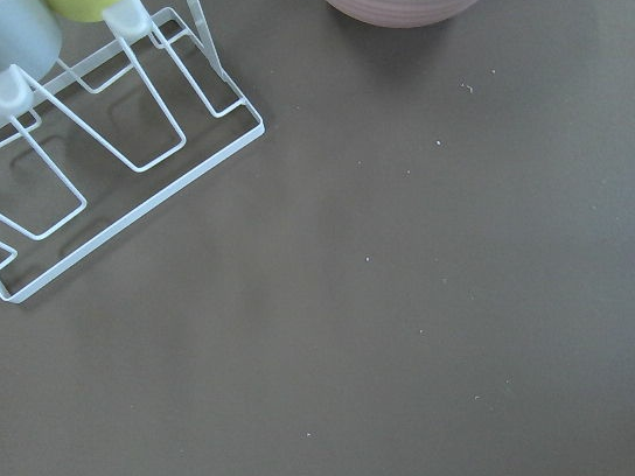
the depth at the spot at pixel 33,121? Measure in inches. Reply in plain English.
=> From where the picture was taken, the spot at pixel 33,121 is about 17.2 inches away.
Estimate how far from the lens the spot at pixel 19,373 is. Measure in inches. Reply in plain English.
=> The distance from the camera to the spot at pixel 19,373 is 15.3 inches.
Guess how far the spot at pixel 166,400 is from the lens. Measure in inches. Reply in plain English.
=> The depth at the spot at pixel 166,400 is 15.1 inches.
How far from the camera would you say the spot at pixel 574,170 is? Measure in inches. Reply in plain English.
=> From the viewpoint of this photo, the spot at pixel 574,170 is 16.7 inches away.
